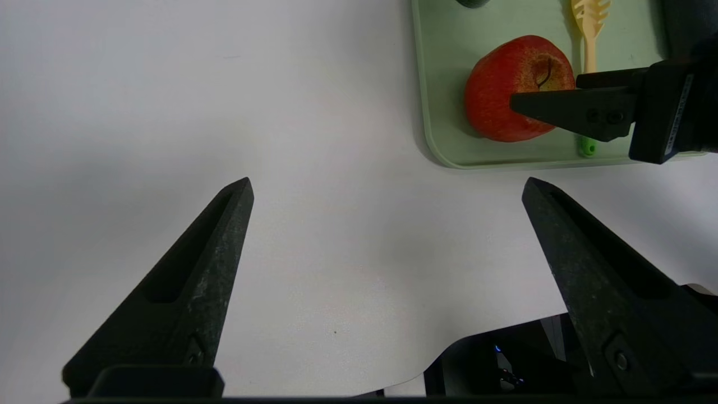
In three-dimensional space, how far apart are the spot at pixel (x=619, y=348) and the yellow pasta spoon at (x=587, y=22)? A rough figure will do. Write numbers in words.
fifteen inches

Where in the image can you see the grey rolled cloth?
not in this picture

